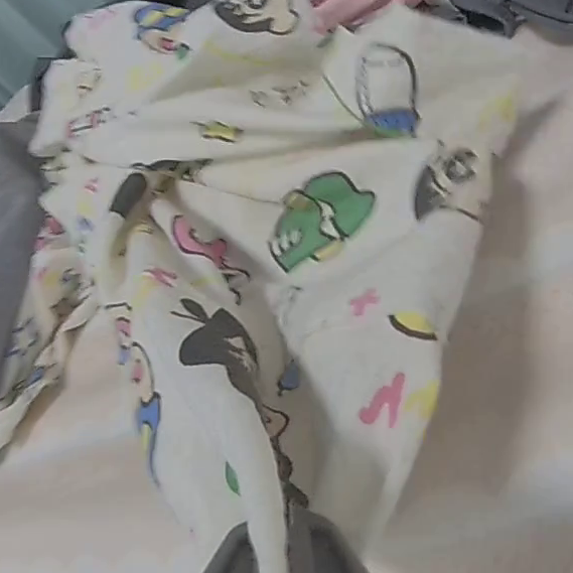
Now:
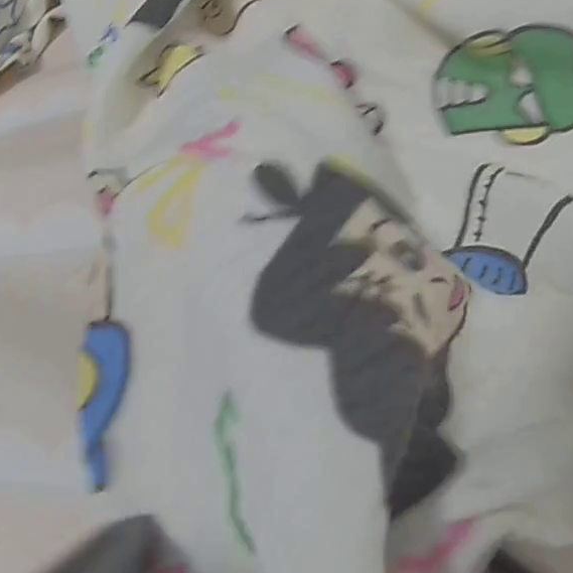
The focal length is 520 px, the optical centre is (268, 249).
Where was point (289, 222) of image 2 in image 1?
moved
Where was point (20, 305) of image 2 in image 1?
out of view
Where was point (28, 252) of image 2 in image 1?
out of view
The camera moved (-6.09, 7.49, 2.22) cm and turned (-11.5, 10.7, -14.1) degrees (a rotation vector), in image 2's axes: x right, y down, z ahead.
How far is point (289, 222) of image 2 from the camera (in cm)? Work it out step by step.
In image 1: it moved, so can't triangulate
Depth by eye ≈ 8.3 cm
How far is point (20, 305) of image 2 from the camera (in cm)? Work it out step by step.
In image 1: out of view, so can't triangulate
Depth by eye ≈ 15.1 cm
